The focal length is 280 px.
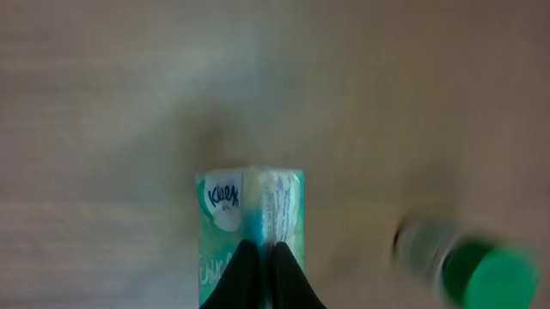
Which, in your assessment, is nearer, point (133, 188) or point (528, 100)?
point (133, 188)

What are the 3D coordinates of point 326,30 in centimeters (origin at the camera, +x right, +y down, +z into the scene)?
(4.6, -10.3, 23.3)

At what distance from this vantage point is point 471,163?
11.10 inches

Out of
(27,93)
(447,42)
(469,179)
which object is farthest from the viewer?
(469,179)

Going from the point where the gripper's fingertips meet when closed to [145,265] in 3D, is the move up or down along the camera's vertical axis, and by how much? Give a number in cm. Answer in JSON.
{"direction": "down", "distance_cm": 5.8}

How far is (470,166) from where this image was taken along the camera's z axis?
0.282 m

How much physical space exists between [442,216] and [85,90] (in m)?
0.338

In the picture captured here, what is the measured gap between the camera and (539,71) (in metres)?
0.285

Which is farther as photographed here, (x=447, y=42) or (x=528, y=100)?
(x=528, y=100)

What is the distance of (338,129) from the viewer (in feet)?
0.809

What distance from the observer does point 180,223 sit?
0.229 metres

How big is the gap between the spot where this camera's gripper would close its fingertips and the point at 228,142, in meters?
0.145

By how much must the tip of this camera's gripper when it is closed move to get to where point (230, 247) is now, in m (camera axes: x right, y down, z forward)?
(-0.016, 0.001, 0.010)

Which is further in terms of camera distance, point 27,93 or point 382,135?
point 382,135

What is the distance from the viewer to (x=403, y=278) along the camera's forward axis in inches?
11.14

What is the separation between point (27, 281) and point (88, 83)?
0.517ft

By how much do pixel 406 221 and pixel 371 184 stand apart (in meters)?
0.056

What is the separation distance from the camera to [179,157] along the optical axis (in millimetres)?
221

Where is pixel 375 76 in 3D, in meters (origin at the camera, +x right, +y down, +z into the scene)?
(0.091, -0.068, 0.247)

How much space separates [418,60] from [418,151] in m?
0.085

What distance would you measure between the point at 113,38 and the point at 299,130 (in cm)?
15.8

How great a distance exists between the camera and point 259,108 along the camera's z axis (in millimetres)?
229

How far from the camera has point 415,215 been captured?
0.274m

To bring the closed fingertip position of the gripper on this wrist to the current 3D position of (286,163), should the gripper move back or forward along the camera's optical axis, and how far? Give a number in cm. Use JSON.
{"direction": "forward", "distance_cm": 14.6}

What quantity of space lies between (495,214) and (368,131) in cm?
18.1

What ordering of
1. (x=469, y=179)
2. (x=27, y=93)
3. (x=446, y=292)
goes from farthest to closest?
(x=469, y=179) > (x=446, y=292) > (x=27, y=93)

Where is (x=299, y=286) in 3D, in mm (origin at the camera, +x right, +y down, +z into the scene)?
(6, 30, 63)
